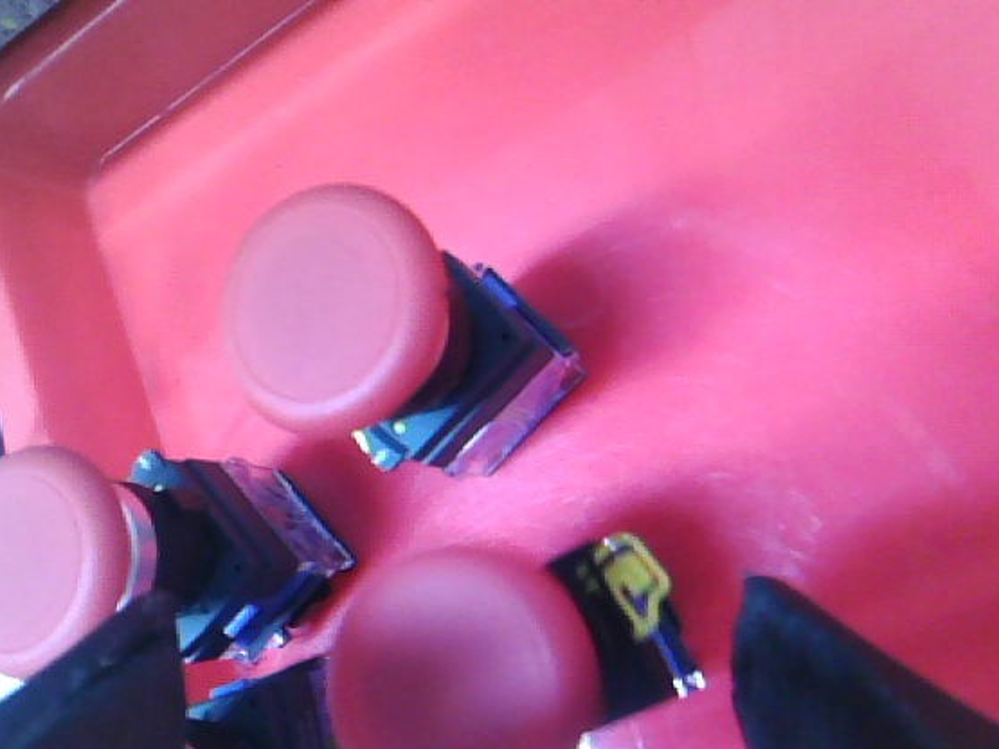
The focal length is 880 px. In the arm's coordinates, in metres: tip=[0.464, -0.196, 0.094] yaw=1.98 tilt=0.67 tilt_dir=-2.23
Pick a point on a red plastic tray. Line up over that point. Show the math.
Red plastic tray: at (765, 202)
Where the gripper would land: (475, 654)
Gap right in the picture ≈ 0.039 m
Gap up in the picture ≈ 0.088 m
Picture right, in the arm's axes = (cos(yaw), sin(yaw)) = (cos(1.98), sin(1.98)) = (-0.398, 0.917)
Picture up, in the arm's axes = (-sin(yaw), cos(yaw)) = (-0.917, -0.398)
Move = gap right × picture right + gap up × picture up = 0.039 × (-0.398, 0.917) + 0.088 × (-0.917, -0.398) = (-0.096, 0.001) m
New position = tip + move = (0.464, -0.196) + (-0.096, 0.001) = (0.368, -0.195) m
Distance to move = √((-0.096)² + 0.001²) = 0.096 m
Lined up to begin with (within 0.02 m)? 0.096 ≥ 0.02, so no
